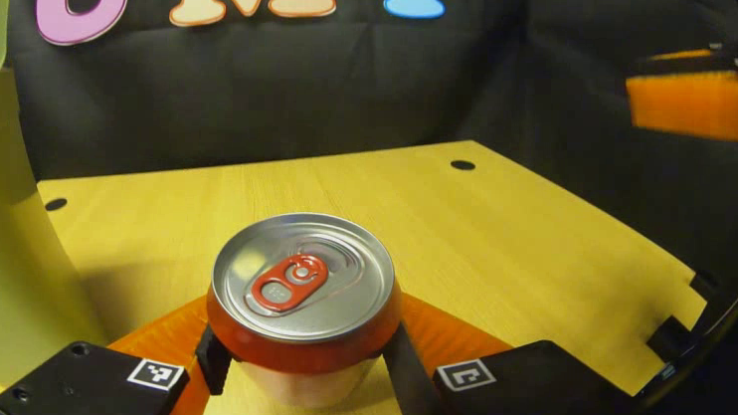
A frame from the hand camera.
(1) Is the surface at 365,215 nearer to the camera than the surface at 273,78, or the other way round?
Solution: The surface at 365,215
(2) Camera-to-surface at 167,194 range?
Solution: Approx. 0.478 m
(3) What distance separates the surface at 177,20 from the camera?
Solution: Approx. 0.424 m
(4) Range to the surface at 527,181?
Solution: Approx. 0.594 m
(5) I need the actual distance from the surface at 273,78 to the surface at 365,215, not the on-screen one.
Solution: Approx. 0.375 m
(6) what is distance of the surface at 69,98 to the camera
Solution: Approx. 0.396 m
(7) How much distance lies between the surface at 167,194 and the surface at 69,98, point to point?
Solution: Approx. 0.359 m
